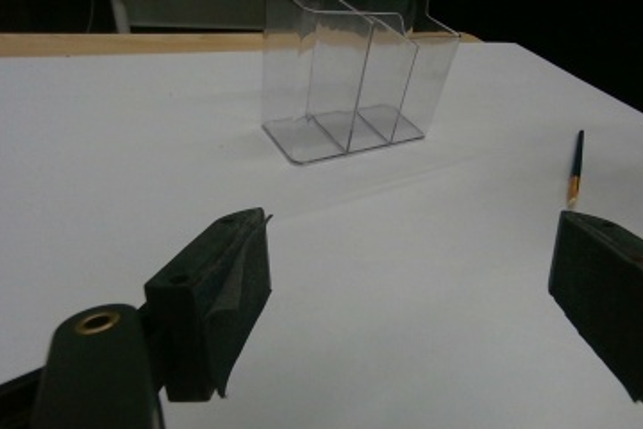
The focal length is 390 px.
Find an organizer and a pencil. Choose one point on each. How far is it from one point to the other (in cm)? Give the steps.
Organizer: at (359, 54), depth ≈ 23.2 cm
Pencil: at (576, 177), depth ≈ 32.2 cm
Difference in the image plane ≈ 19.0 cm
Depth difference = 32.2 - 23.2 = 9.0 cm
Straight-line distance = sqrt(difference in the image plane^2 + depth difference^2) = sqrt(19.0^2 + 9.0^2) = 21.0 cm
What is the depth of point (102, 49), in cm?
36.5
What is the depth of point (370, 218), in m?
0.241
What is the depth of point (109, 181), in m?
0.216
